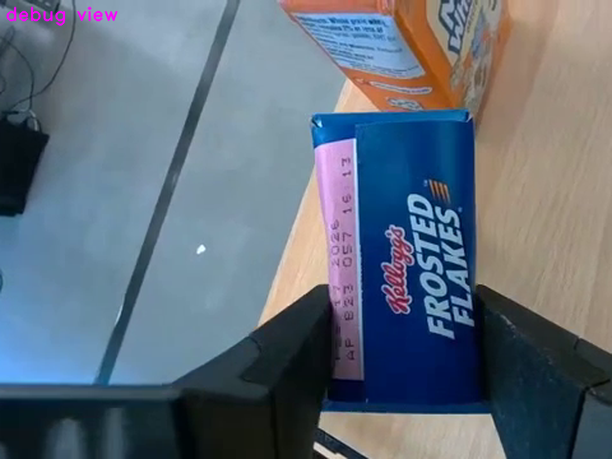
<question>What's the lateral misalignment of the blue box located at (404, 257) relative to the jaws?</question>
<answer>2 mm to the left</answer>
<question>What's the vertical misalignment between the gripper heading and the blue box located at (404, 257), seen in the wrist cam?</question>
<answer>19 mm up</answer>
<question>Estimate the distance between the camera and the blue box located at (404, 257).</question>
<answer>92 mm</answer>
